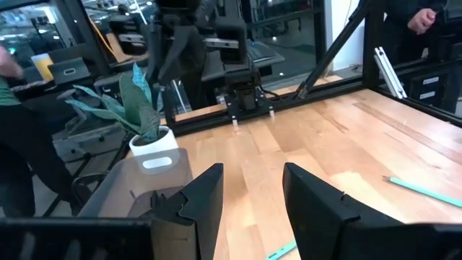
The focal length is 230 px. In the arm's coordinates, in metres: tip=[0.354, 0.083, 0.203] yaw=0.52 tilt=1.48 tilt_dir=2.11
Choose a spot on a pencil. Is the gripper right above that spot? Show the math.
Pencil: pixel (400, 183)
Where the gripper would land: below the image
Offset right in the image: about 0.201 m
Offset up in the image: about 0.194 m
Image right, in the arm's axes = (cos(yaw), sin(yaw)) = (cos(0.52), sin(0.52)) = (0.868, 0.497)
Image up, in the arm's axes = (-sin(yaw), cos(yaw)) = (-0.497, 0.868)
Move = offset right * image right + offset up * image up = 0.201 * (0.868, 0.497) + 0.194 * (-0.497, 0.868) = (0.078, 0.268) m
New position = tip + move = (0.354, 0.083) + (0.078, 0.268) = (0.432, 0.351) m
Distance to move = sqrt(0.078^2 + 0.268^2) = 0.279 m
Lined up (within 0.02 m)? 0.279 >= 0.02, so no
